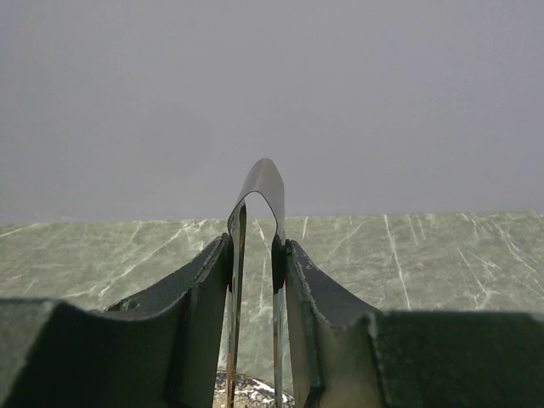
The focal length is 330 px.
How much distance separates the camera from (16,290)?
1.367 ft

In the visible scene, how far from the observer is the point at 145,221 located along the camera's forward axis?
1.814ft

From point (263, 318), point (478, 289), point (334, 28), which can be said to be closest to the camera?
point (263, 318)

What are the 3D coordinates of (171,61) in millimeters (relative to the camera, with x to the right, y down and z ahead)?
(-132, -192, 439)

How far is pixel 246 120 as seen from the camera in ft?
1.618

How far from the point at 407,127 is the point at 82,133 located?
494mm

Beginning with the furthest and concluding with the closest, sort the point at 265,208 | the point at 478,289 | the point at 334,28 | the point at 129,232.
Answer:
1. the point at 265,208
2. the point at 129,232
3. the point at 478,289
4. the point at 334,28

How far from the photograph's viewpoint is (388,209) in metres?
0.616

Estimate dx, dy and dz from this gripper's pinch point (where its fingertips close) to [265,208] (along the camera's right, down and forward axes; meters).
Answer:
(-0.003, -0.013, 0.429)

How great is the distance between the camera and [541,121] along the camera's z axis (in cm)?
55.2

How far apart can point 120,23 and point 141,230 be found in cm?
29.3

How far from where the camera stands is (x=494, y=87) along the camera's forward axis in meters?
0.509

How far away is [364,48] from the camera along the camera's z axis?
456 millimetres

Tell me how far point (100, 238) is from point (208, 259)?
46.6 centimetres

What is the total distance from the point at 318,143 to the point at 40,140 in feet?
1.342

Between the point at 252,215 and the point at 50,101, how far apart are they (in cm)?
33.8

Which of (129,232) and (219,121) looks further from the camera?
(129,232)

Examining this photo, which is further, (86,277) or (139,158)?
(139,158)

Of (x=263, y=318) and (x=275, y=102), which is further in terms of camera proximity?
(x=275, y=102)

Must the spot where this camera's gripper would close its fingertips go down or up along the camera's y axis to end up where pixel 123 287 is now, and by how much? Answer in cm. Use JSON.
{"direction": "down", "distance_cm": 8.9}

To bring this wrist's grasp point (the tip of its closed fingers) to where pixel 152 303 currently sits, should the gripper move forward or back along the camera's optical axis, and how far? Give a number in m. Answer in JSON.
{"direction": "back", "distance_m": 0.074}

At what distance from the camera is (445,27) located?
45.1cm

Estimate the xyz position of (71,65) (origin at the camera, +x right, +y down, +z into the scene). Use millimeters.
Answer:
(-258, -183, 427)

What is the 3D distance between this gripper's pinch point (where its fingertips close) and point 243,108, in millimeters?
372

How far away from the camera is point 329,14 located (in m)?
0.427

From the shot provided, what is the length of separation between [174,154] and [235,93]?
0.131m

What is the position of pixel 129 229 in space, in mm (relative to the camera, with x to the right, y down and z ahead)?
(-227, 37, 532)
